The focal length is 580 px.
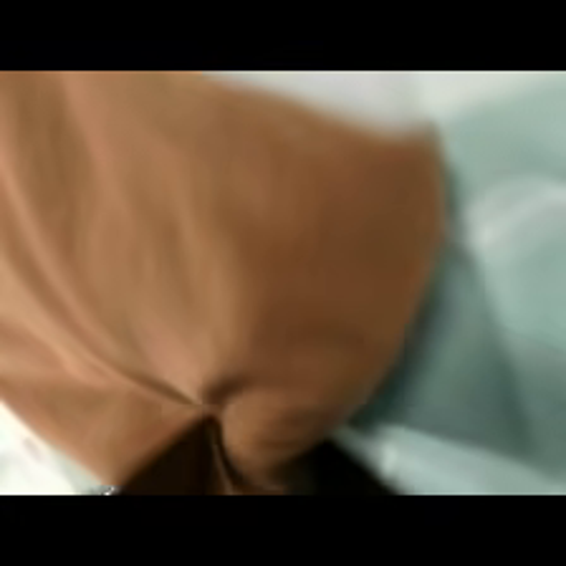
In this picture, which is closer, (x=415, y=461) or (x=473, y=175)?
(x=473, y=175)

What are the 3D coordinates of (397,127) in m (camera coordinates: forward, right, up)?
(0.109, 0.029, 0.035)

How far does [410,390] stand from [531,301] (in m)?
0.039

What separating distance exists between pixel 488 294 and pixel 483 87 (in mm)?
39

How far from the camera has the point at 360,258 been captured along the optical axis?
4.96 inches

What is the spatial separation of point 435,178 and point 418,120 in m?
0.011

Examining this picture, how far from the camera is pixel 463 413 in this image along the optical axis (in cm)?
13.3

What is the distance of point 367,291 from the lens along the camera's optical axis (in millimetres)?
129

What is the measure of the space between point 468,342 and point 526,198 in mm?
34

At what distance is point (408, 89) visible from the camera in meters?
0.105

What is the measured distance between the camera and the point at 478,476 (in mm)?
141

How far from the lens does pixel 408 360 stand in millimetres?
134

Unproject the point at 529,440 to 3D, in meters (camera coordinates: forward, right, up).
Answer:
(0.126, 0.061, -0.027)

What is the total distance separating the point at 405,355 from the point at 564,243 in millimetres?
44

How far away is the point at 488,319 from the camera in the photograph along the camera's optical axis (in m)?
0.116

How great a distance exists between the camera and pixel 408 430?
0.146 metres

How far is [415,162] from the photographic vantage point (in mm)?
109

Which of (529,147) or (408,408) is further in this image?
(408,408)

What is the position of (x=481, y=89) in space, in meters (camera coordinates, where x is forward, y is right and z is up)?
(0.095, 0.039, 0.037)

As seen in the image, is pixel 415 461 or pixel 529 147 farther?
pixel 415 461
